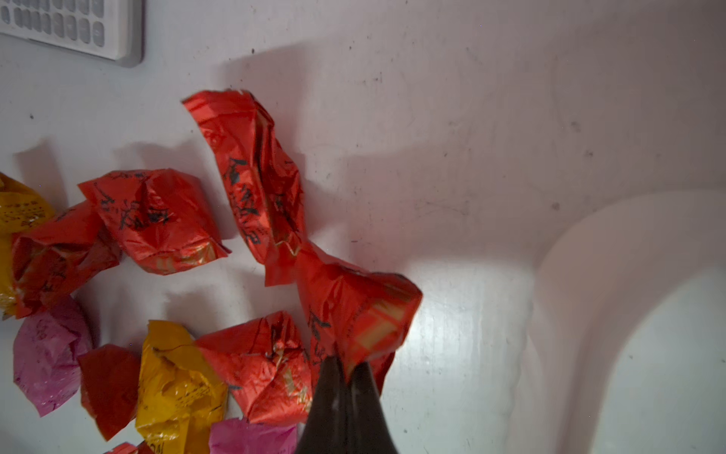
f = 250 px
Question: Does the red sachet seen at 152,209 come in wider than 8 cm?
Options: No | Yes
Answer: No

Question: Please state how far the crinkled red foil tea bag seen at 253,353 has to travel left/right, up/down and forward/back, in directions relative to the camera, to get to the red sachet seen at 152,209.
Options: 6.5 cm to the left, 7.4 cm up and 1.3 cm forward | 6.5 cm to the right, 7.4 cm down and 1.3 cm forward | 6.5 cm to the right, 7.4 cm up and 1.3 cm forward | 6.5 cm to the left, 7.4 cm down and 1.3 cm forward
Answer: 6.5 cm to the left, 7.4 cm up and 1.3 cm forward

